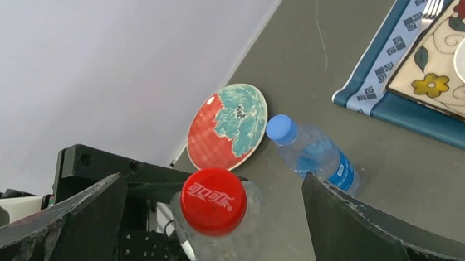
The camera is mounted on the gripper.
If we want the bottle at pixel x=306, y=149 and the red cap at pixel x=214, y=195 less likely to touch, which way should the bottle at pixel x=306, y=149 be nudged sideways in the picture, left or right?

right

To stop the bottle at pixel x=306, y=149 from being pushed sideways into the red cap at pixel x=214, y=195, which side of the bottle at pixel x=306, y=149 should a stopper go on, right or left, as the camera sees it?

left

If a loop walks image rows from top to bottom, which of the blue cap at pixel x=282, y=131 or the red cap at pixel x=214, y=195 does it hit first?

the blue cap

